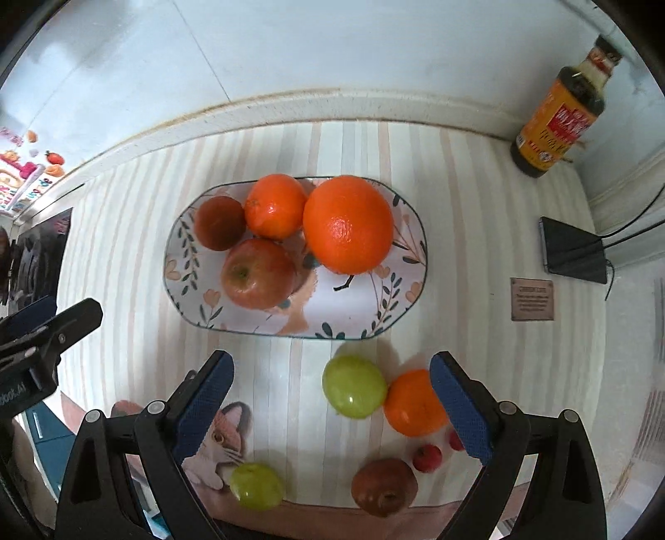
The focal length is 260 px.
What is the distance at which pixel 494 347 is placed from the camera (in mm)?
225

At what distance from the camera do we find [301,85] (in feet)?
0.794

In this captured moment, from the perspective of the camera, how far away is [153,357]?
25.8 centimetres

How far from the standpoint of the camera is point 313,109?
27.1 cm

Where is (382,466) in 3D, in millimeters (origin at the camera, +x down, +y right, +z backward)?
(171, 48, -190)

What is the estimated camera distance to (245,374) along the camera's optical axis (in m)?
0.245

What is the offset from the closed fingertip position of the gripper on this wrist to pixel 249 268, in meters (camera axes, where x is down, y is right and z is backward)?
(-0.047, -0.063, -0.060)

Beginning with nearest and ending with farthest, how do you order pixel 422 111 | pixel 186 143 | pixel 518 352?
pixel 518 352 → pixel 422 111 → pixel 186 143

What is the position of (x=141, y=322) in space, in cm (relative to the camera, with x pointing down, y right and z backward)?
(5.2, -24.7, -26.7)

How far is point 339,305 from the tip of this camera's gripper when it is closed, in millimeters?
111

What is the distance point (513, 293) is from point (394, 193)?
170 mm

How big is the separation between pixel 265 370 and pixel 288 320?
0.061 m

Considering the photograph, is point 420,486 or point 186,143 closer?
point 420,486

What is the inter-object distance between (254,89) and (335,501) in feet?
1.627

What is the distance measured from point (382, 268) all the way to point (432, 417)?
0.468 feet

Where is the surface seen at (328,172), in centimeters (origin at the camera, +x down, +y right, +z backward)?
(-12.5, -0.3, -27.4)

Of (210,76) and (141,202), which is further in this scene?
(141,202)

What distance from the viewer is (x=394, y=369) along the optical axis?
0.764 ft

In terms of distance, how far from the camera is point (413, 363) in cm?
23.2

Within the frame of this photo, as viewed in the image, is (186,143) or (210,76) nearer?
(210,76)

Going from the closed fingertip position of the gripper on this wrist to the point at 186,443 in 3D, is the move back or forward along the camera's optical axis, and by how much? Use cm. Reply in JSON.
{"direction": "back", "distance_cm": 6.6}

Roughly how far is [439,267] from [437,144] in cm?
16.1

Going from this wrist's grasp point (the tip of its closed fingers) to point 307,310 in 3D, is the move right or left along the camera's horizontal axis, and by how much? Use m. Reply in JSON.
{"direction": "left", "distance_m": 0.022}

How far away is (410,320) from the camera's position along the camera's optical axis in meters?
0.239

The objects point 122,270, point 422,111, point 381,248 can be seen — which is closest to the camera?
point 381,248

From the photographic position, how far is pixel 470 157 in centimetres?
26.3

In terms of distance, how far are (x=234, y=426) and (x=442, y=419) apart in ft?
0.695
